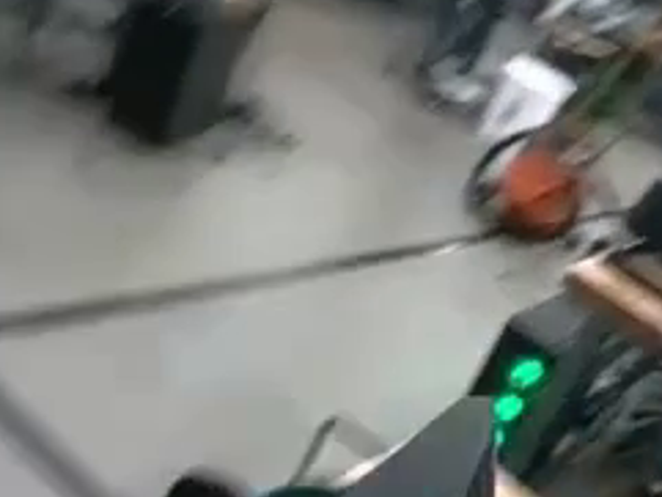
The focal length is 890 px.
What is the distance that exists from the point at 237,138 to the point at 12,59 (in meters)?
0.995

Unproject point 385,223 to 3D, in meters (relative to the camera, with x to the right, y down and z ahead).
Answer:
(0.272, -0.116, 4.277)

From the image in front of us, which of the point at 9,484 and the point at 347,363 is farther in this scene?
the point at 347,363

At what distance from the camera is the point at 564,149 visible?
5037 millimetres

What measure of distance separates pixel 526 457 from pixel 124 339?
46.76 inches

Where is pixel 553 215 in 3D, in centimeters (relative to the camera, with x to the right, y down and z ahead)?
(123.0, -18.5, 482.0)

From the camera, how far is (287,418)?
2.610 m

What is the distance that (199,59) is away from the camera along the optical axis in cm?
382.8

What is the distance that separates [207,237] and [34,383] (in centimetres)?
116.9

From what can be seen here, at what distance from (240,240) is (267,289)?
1.150 ft

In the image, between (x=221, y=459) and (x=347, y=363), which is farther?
(x=347, y=363)

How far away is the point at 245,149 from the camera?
439.8cm

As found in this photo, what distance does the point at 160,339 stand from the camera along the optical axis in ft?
9.002

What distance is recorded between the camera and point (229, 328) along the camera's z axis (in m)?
2.929

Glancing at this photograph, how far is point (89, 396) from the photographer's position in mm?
2378

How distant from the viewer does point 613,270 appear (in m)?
1.894

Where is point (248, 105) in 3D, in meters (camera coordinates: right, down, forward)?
(-0.392, -0.721, 4.732)

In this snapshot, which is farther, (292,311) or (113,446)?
(292,311)

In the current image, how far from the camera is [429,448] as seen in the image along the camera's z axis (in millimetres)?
87

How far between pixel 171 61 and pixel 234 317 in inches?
50.85

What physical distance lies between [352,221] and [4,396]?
211.9cm
